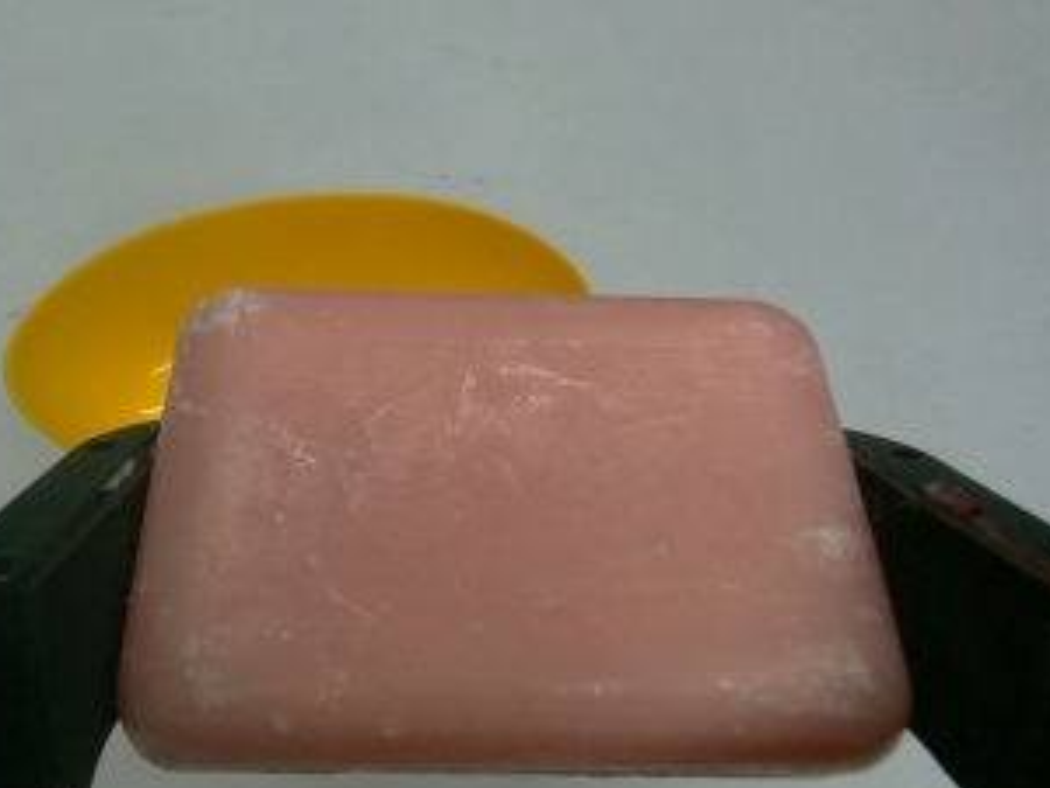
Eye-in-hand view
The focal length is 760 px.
Suppose a robot must pull the shallow orange bowl at pixel (337, 239), not push it, so it ends up further off-centre in the image. Which side of the shallow orange bowl at pixel (337, 239) should the gripper hold, left or right?
left
Which way should the shallow orange bowl at pixel (337, 239) slide to get closer to the centre of the photo, right or left?
right
